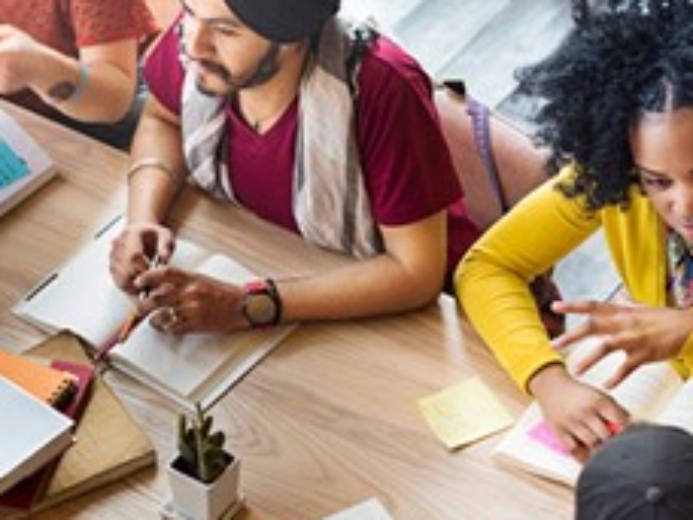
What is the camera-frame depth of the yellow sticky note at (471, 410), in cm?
270.7
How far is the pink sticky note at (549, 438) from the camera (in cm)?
263.8
